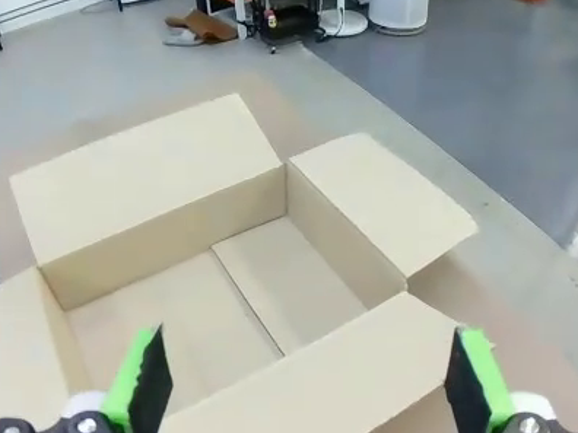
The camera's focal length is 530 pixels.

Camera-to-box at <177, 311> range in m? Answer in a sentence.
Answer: The box at <177, 311> has a depth from the camera of 0.65 m.
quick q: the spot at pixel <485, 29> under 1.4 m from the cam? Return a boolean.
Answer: false
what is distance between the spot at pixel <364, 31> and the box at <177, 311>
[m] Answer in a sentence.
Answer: The straight-line distance between the spot at pixel <364, 31> and the box at <177, 311> is 2.94 m.
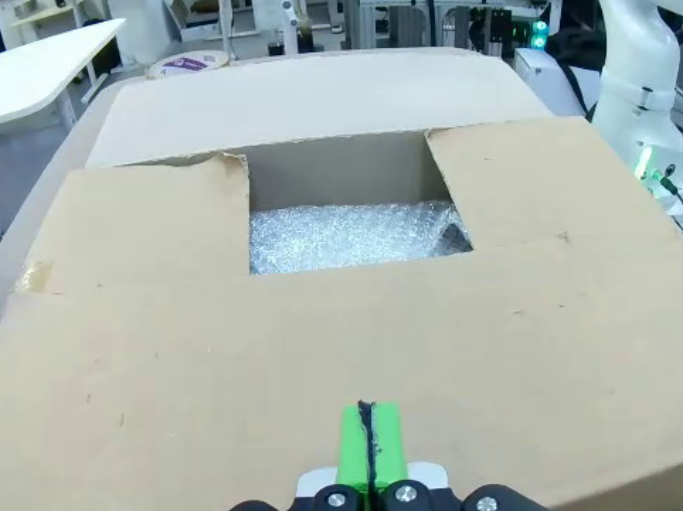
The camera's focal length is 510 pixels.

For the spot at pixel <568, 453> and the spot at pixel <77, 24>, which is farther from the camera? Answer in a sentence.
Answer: Comparing the spot at pixel <77, 24> and the spot at pixel <568, 453>, the more distant object is the spot at pixel <77, 24>.
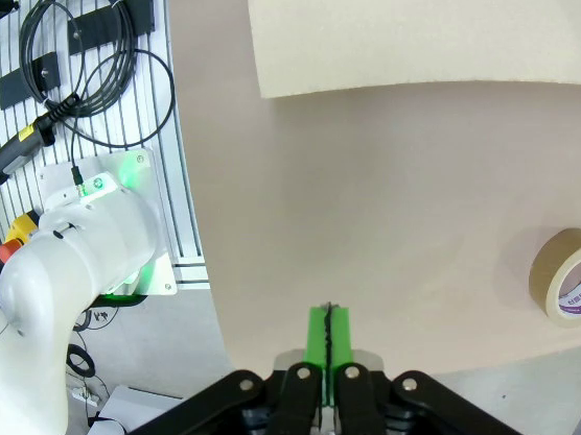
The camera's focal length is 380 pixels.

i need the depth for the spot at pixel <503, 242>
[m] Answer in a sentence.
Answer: The spot at pixel <503, 242> appears at a camera distance of 0.37 m.
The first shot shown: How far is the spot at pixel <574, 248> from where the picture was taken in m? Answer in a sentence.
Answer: Relative to the camera, the spot at pixel <574, 248> sits at a depth of 1.86 m.
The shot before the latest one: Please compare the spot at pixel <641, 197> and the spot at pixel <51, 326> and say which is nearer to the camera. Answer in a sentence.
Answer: Between the spot at pixel <641, 197> and the spot at pixel <51, 326>, the lens is nearest to the spot at pixel <51, 326>.
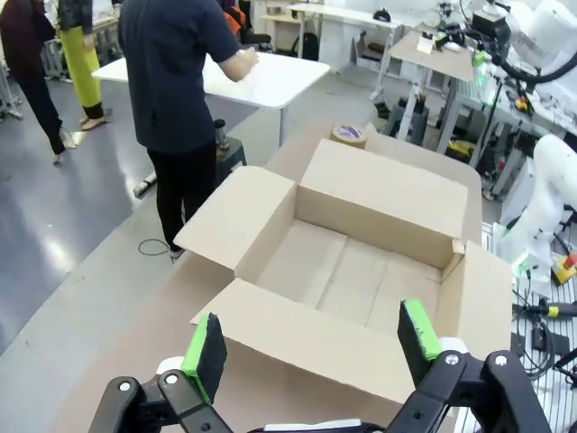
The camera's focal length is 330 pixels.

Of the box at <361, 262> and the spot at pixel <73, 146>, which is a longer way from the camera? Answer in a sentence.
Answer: As for the box at <361, 262> and the spot at pixel <73, 146>, the farther away is the spot at pixel <73, 146>.
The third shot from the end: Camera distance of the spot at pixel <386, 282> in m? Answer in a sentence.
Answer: The camera is separated from the spot at pixel <386, 282> by 0.22 m.
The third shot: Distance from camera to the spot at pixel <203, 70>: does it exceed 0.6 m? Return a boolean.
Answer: false
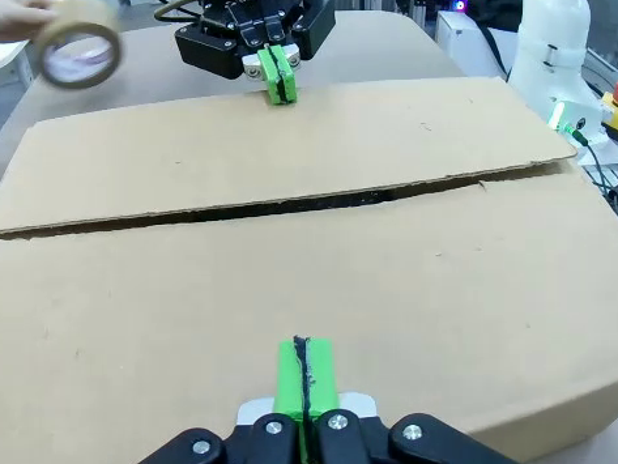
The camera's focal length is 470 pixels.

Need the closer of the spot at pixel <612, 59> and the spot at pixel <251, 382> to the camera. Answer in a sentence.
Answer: Looking at the spot at pixel <612, 59> and the spot at pixel <251, 382>, what sits nearer the lens is the spot at pixel <251, 382>.
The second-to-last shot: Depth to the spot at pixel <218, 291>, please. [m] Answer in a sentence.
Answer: From the lens, the spot at pixel <218, 291> is about 0.59 m away.
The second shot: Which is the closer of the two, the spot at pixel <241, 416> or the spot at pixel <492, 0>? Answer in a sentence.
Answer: Looking at the spot at pixel <241, 416> and the spot at pixel <492, 0>, what sits nearer the lens is the spot at pixel <241, 416>.
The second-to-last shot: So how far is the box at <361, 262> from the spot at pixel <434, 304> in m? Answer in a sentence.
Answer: The box at <361, 262> and the spot at pixel <434, 304> sit about 0.17 m from each other.
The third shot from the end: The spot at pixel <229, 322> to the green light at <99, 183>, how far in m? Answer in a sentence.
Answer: The actual distance between the spot at pixel <229, 322> and the green light at <99, 183> is close to 0.30 m.
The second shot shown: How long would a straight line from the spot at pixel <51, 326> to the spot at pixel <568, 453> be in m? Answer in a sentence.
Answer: The estimated distance from the spot at pixel <568, 453> to the spot at pixel <51, 326> is 0.22 m.
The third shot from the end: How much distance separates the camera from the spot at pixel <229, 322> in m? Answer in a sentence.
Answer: The z-distance from the camera to the spot at pixel <229, 322> is 0.43 m.
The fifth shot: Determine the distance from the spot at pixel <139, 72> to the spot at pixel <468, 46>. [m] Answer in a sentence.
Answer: In the real scene, the spot at pixel <139, 72> and the spot at pixel <468, 46> are separated by 1.64 m, point to point.
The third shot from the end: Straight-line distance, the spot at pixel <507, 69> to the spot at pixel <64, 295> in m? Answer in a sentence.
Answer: Measured in 3D, the distance from the spot at pixel <507, 69> to the spot at pixel <64, 295> is 0.46 m.
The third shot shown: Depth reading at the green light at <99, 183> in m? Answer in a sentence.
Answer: Measured from the camera, the green light at <99, 183> is 0.52 m away.
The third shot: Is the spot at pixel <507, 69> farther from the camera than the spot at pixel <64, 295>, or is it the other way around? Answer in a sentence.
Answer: Between the spot at pixel <507, 69> and the spot at pixel <64, 295>, the more distant from the lens is the spot at pixel <64, 295>.
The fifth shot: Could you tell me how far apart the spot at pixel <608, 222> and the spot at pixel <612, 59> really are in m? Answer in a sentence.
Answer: distance from the spot at pixel <608, 222> to the spot at pixel <612, 59> is roughly 3.76 m
